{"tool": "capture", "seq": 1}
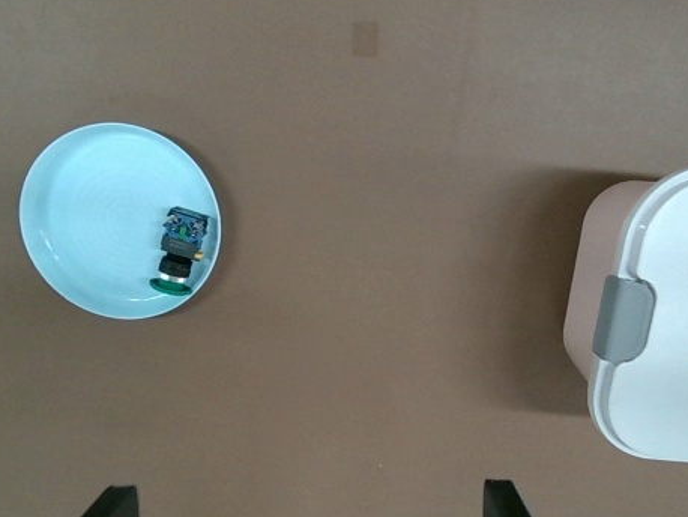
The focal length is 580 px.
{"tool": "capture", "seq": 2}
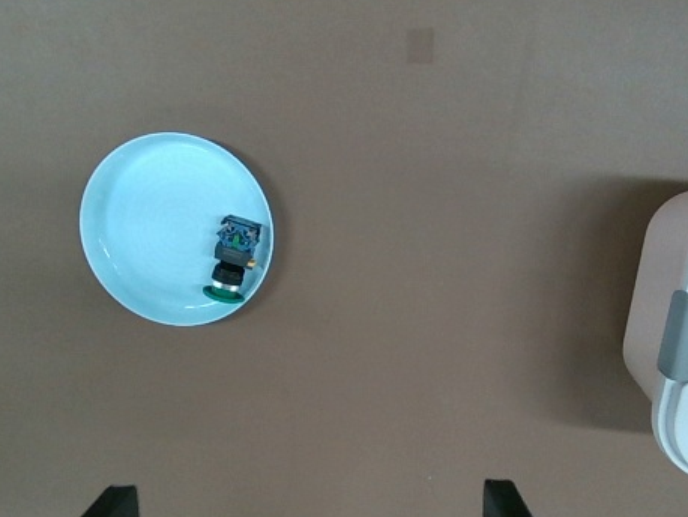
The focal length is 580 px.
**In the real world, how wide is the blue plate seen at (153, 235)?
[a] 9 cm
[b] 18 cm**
b

